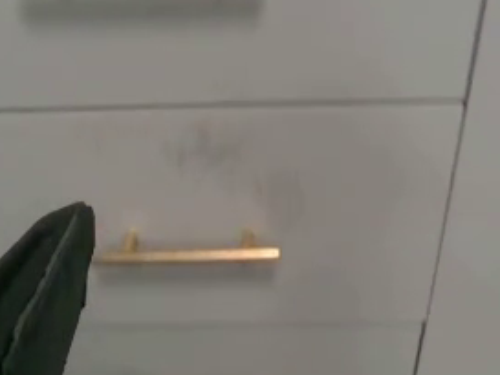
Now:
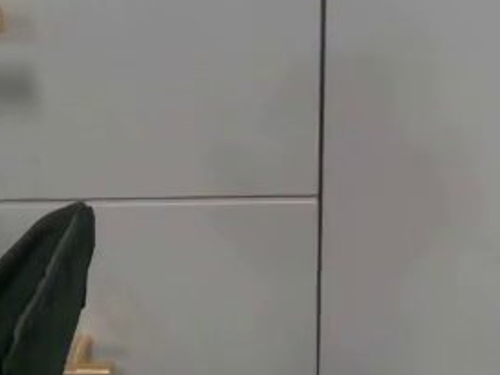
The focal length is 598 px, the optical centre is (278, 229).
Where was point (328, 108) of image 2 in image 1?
[480, 19]
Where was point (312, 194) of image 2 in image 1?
[458, 99]
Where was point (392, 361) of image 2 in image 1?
[493, 252]
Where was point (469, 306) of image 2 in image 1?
out of view
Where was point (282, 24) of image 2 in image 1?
out of view
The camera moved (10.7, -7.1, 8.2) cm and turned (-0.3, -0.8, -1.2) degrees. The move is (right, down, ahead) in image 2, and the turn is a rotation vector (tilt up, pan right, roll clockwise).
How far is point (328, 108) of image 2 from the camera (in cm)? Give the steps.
Match in image 1: (480, 19)
Lens distortion: small
Without the rotation = (480, 19) rotated by (0.3, 0.8, 1.2) degrees = (494, 19)
Shift in x = 494 - 328 = 166 px
Pixels from centre = 494 - 278 = 216 px
Depth = (focal length × move right - pixels from centre × move ahead) / shift = (598 × 10.7 - 216 × 8.2) / 166 = (6398.6 - 1771.2) / 166 = 4627.4 / 166 = 27.9 cm
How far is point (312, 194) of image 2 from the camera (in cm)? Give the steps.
Match in image 1: (458, 99)
Lens distortion: small
Without the rotation = (458, 99) rotated by (0.3, 0.8, 1.2) degrees = (470, 99)
Shift in x = 470 - 312 = 158 px
Pixels from centre = 470 - 278 = 192 px
Depth = (focal length × move right - pixels from centre × move ahead) / shift = (598 × 10.7 - 192 × 8.2) / 158 = (6398.6 - 1574.4) / 158 = 4824.2 / 158 = 30.5 cm
